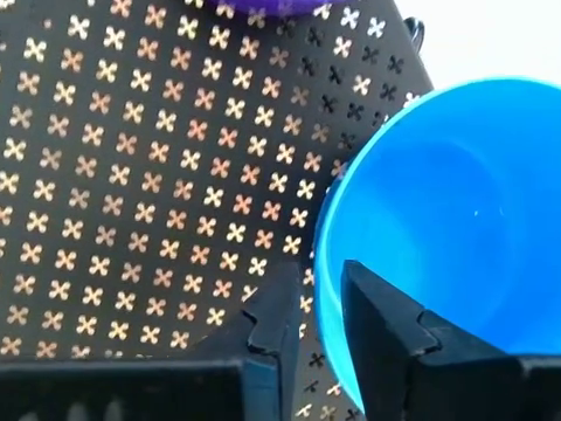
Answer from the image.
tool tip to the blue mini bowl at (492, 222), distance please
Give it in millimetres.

Something like 152 mm.

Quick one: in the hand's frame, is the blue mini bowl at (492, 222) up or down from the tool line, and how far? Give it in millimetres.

Move 27 mm down.

